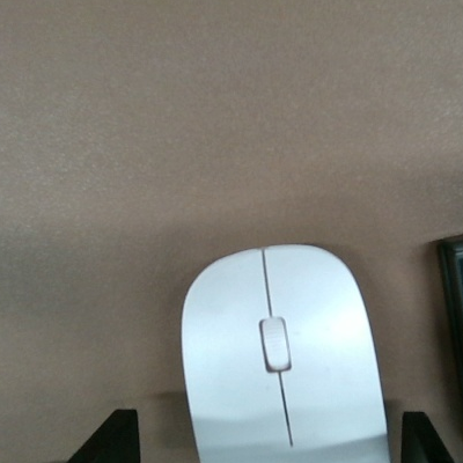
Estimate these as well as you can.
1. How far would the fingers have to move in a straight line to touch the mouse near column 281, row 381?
2.0 inches
